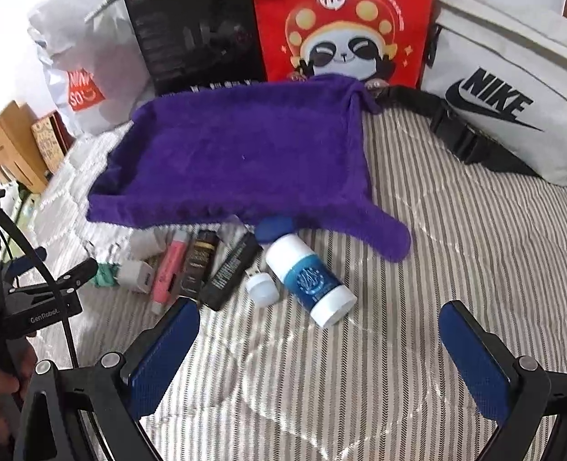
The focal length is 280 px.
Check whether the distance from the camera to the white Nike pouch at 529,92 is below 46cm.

Yes.

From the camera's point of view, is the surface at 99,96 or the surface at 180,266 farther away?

The surface at 99,96.

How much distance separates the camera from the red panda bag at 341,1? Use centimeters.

25.8cm.

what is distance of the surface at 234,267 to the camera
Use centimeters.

24.7cm.

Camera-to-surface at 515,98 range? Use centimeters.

21.8cm.

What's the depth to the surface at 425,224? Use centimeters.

24.9cm.

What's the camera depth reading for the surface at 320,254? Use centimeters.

25.1cm.

